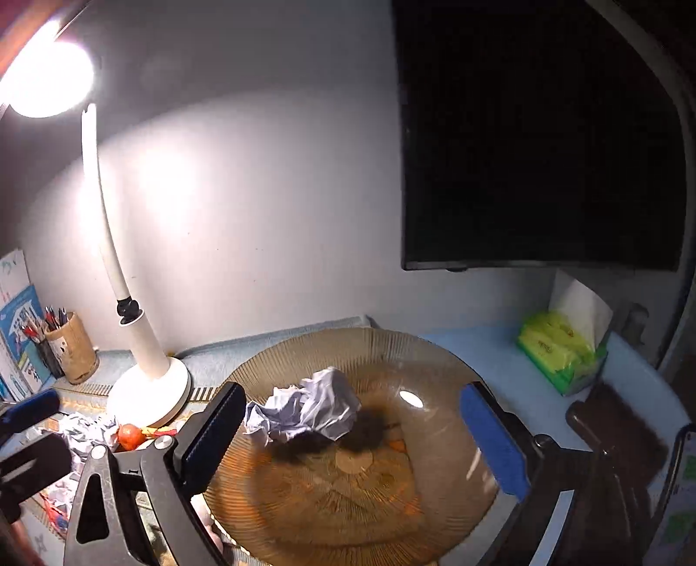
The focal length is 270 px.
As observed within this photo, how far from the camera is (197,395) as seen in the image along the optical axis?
32.3 cm

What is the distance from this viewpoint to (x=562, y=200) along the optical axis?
0.224 meters

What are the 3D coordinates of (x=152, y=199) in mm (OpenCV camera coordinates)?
(-282, -154, 278)

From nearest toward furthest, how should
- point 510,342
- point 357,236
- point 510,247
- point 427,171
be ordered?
point 427,171, point 510,247, point 357,236, point 510,342

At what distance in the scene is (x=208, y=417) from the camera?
8.0 cm

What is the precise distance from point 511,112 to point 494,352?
0.344 meters

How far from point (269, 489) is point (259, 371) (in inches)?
5.10

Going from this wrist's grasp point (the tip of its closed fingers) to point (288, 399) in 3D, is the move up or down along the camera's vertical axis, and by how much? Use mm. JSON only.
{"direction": "down", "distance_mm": 48}

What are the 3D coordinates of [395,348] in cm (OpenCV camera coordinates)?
(5.1, 4.6, 30.5)

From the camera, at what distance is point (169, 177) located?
0.270 metres

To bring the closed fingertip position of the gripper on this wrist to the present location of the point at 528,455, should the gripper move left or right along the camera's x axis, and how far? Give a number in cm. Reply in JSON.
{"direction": "right", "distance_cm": 5.1}

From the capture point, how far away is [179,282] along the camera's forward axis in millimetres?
343

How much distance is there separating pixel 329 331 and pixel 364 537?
0.230 meters

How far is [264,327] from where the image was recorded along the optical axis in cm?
39.5

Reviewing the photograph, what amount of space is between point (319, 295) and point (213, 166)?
0.766 ft

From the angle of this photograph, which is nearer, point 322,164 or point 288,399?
point 288,399

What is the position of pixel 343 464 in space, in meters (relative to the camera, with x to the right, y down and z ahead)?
(-0.008, 0.159, 0.239)

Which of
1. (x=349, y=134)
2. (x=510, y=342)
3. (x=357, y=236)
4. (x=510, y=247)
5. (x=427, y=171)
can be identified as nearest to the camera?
(x=427, y=171)

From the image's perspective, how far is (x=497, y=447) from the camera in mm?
72

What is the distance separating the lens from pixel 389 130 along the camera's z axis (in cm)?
28.1

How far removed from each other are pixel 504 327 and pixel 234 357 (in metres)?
0.469

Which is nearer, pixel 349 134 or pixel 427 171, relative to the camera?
pixel 427 171

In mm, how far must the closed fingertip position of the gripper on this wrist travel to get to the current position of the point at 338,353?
184

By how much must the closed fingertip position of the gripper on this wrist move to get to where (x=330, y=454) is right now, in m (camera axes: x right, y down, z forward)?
(-0.023, 0.115, 0.120)

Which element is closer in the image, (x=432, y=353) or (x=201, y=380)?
(x=432, y=353)

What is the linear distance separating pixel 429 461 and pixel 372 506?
7.2 cm

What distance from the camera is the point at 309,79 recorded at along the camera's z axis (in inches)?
9.37
